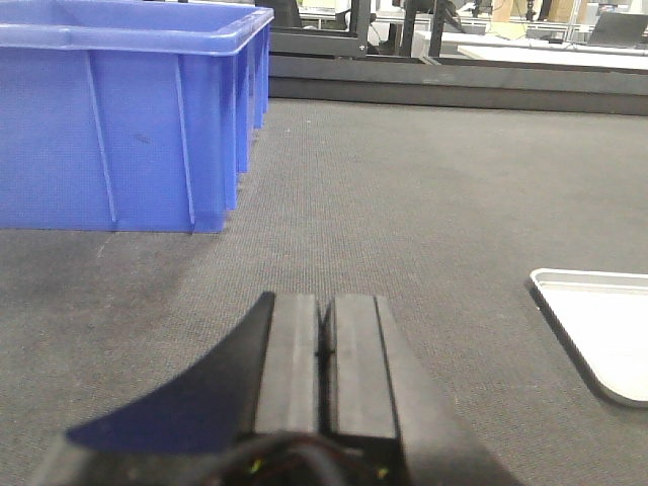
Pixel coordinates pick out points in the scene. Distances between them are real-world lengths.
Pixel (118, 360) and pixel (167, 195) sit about 169 millimetres from each other.
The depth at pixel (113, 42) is 361 millimetres.
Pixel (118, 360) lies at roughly 303 millimetres from the camera.
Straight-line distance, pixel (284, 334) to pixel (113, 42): 330 millimetres.
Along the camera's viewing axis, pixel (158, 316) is 345 millimetres out.
